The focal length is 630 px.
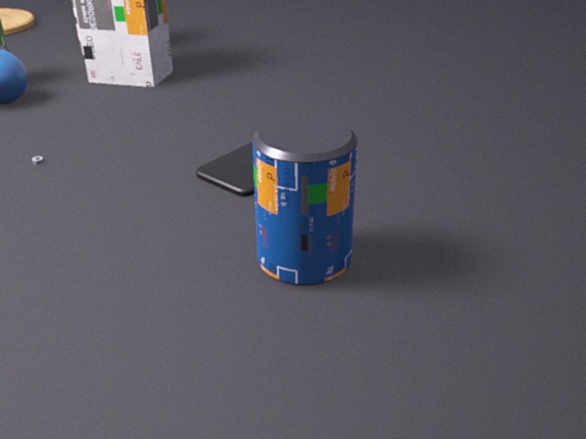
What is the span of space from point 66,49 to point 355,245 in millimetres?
680

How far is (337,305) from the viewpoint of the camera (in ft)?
1.51

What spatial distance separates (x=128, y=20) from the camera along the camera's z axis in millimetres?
803

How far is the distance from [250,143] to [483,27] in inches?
23.92

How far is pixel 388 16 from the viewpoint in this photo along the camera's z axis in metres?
1.16

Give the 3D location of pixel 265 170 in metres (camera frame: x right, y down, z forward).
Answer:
(-0.019, -0.034, 0.435)

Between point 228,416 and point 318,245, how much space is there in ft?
0.46

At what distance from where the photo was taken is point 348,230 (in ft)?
1.54

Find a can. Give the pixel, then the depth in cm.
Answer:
(304,198), 43.3 cm

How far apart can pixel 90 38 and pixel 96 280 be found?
1.504 ft

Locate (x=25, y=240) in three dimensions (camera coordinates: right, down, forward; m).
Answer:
(-0.225, 0.017, 0.533)

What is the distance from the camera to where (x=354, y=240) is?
530mm

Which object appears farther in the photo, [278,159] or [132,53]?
[132,53]

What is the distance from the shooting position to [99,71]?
2.789ft

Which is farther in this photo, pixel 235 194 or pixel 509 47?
pixel 509 47

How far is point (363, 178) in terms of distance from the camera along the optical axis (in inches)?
24.54

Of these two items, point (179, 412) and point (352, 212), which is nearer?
point (179, 412)

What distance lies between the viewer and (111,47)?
82.7cm
